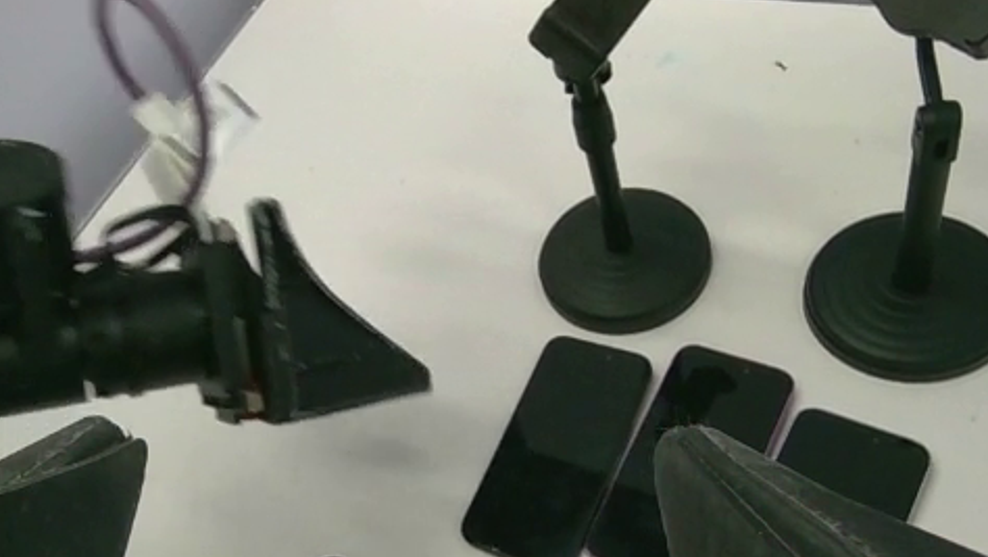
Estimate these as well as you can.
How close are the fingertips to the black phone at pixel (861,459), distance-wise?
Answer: About 40.7 cm
